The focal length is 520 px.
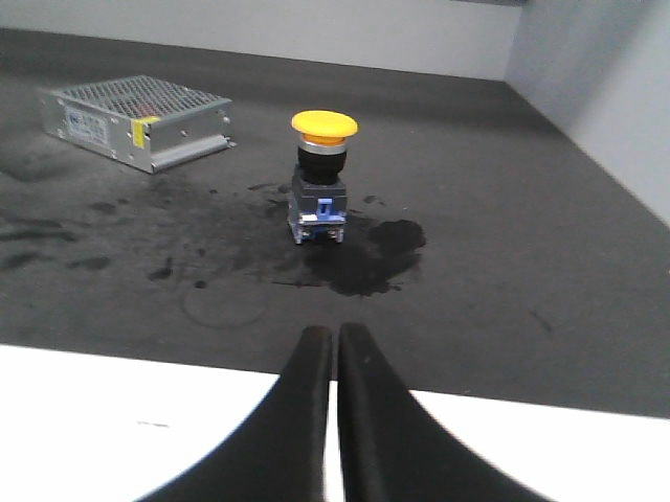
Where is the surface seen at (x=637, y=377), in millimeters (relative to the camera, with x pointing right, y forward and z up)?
(145, 249, -68)

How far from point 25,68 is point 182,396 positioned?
601 mm

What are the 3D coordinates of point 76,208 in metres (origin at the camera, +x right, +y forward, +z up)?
(-0.166, 0.339, 0.017)

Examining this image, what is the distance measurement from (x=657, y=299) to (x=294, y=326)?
0.729ft

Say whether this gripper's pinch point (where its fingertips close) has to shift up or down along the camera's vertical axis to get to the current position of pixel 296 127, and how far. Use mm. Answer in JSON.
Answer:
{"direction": "up", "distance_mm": 92}

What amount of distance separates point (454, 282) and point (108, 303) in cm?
18.9

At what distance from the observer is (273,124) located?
0.539 m

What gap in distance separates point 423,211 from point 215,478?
13.39 inches

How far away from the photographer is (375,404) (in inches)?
3.26

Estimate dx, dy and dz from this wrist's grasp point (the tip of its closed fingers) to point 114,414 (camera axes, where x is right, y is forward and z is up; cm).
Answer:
(-7.2, 5.2, -3.0)

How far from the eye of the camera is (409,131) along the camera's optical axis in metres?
0.569

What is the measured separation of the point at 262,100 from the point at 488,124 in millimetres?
271

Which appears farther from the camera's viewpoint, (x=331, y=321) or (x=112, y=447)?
(x=331, y=321)

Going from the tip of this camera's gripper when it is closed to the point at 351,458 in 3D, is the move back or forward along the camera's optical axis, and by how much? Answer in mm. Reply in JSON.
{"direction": "back", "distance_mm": 37}

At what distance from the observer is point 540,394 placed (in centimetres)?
23.2

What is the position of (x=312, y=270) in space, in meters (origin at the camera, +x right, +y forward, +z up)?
(-0.012, 0.302, -0.021)

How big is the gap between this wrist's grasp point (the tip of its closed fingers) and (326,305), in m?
0.153

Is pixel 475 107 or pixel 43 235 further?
pixel 475 107

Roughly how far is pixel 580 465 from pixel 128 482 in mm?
147

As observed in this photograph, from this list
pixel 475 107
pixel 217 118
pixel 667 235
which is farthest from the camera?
pixel 475 107

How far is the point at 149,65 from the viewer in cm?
70.0

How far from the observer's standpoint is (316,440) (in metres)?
0.073

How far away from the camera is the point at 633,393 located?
0.239m

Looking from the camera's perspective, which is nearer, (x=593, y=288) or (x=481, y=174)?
(x=593, y=288)

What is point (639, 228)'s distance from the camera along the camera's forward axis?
40.1 cm

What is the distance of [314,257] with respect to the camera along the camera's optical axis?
0.315m

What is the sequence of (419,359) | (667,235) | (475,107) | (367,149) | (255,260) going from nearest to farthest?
1. (419,359)
2. (255,260)
3. (667,235)
4. (367,149)
5. (475,107)
